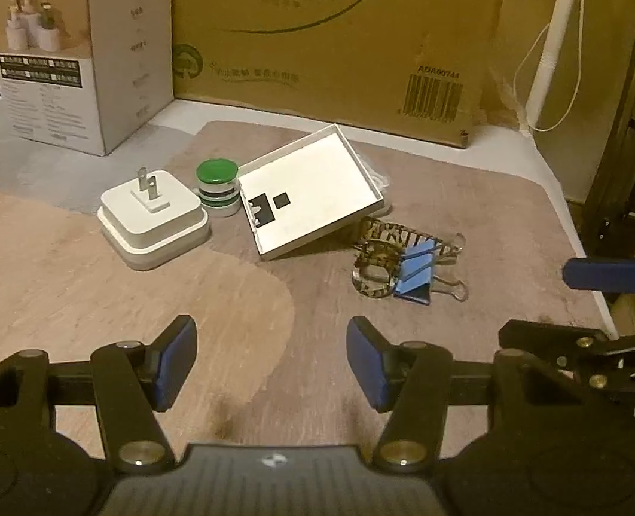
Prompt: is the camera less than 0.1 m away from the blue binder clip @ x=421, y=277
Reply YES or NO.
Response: NO

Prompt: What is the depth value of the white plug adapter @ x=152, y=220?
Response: 0.262 m

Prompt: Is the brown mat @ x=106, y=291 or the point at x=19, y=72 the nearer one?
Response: the brown mat @ x=106, y=291

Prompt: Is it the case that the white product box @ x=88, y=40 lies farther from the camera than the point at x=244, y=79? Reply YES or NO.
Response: NO

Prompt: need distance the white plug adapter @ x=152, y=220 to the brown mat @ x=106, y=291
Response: 0.053 m

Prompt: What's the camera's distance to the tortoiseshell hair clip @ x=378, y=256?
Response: 0.302 m

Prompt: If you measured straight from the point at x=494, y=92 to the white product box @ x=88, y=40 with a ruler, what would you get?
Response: 0.527 m

